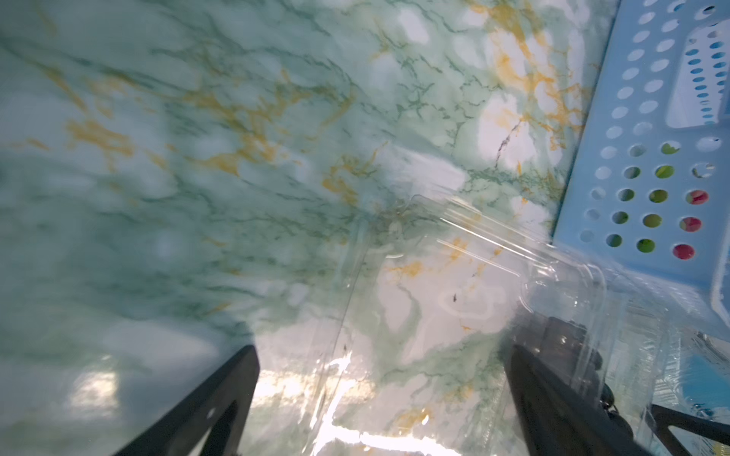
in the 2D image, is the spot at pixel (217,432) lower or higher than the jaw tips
lower
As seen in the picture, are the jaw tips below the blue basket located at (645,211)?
yep
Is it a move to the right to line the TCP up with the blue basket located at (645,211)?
yep
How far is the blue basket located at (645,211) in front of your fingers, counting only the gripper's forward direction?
81 mm
